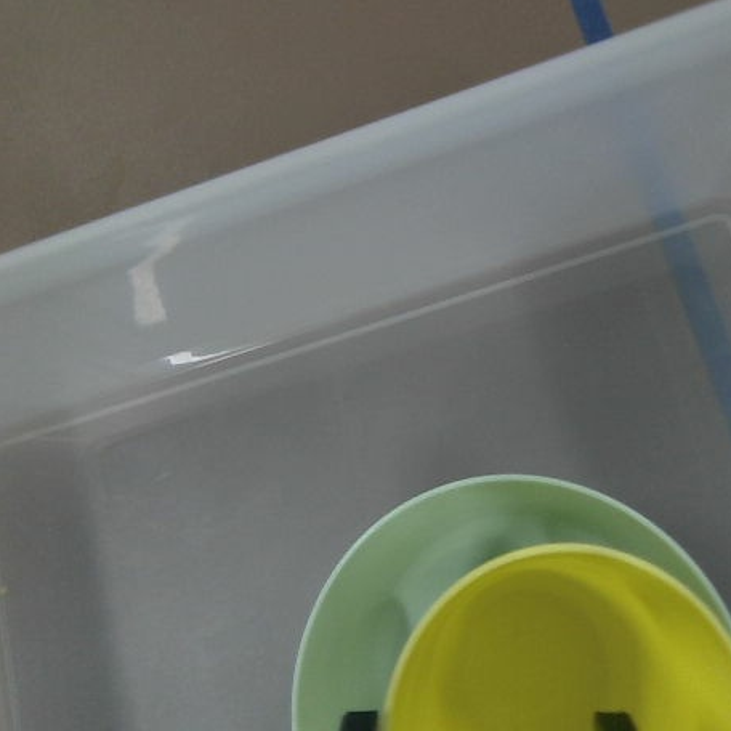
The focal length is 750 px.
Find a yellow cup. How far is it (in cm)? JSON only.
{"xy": [558, 635], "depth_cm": 22.5}
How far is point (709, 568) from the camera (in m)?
0.23
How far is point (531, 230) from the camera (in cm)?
23.4
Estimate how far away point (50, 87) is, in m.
0.31
